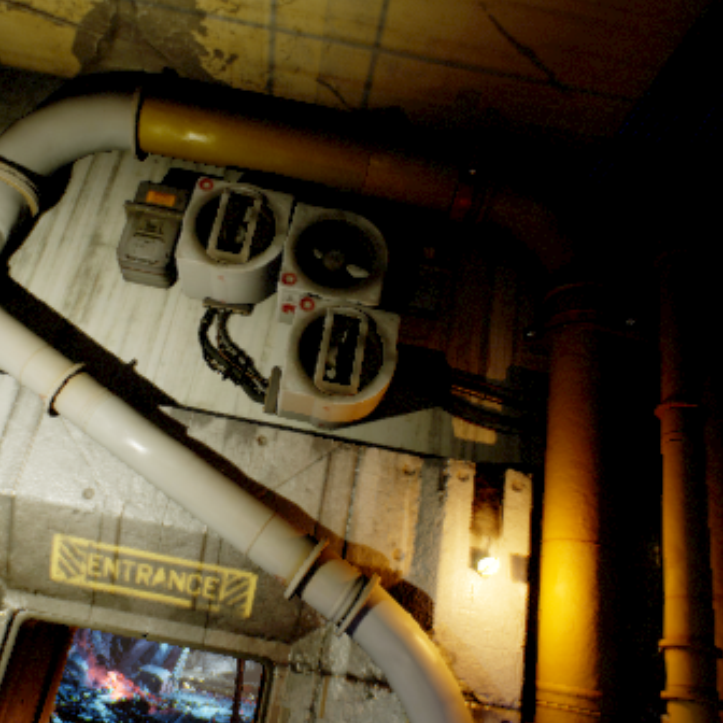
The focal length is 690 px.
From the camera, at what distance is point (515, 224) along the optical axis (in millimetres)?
5993

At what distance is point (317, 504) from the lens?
499cm

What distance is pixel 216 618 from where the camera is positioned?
5.02 m

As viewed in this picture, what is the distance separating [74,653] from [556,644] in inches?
858

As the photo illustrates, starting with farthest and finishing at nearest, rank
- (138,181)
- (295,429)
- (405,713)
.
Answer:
(138,181) → (295,429) → (405,713)

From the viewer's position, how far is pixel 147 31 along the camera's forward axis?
578cm

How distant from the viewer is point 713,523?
4777mm

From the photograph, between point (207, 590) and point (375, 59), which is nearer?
point (207, 590)

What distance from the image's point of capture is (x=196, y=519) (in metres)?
4.81

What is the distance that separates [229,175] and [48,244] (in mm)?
1731

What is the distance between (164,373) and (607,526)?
3492 mm

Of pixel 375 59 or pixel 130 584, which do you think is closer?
pixel 130 584

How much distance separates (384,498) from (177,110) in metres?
3.61

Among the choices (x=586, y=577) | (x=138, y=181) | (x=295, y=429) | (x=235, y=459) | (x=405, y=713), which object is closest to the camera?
(x=405, y=713)

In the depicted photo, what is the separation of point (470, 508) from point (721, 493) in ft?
5.44

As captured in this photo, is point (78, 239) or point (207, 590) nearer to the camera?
point (207, 590)

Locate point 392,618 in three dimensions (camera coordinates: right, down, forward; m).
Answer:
(0.17, 1.61, 4.38)

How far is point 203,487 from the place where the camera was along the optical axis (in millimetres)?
4557

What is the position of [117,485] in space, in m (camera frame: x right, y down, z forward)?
(-1.76, 0.88, 4.81)

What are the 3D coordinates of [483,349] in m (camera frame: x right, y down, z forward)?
(1.02, -0.10, 6.02)

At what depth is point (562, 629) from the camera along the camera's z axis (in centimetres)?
462

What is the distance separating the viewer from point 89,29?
230 inches

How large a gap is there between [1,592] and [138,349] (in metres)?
2.07
